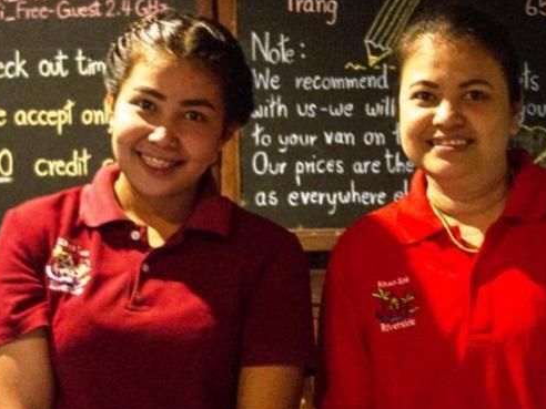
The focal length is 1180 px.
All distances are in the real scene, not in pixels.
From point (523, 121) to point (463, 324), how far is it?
1.35 m

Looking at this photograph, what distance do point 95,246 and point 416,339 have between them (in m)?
0.62

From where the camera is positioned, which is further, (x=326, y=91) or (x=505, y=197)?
(x=326, y=91)

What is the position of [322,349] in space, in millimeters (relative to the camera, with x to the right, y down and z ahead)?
(94, 277, 2245)

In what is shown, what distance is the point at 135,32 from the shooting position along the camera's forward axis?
2.26 meters

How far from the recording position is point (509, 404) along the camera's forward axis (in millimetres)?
2088

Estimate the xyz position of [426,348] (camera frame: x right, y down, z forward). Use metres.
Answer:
(0.28, 0.26, 2.10)

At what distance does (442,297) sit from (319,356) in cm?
28

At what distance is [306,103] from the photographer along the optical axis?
335 centimetres

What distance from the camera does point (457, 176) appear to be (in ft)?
7.22

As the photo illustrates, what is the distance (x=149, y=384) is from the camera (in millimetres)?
2124

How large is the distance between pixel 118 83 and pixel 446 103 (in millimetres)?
634

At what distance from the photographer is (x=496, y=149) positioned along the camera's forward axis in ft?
7.24

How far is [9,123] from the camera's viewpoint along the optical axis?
133 inches

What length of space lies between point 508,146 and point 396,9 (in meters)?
1.09

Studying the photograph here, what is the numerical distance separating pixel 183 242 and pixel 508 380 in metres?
0.64

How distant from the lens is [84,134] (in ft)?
11.1

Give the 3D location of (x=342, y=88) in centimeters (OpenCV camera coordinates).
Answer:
(20, -33, 335)

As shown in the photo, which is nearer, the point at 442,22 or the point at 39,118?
the point at 442,22

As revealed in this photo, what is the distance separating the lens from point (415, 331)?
2120mm
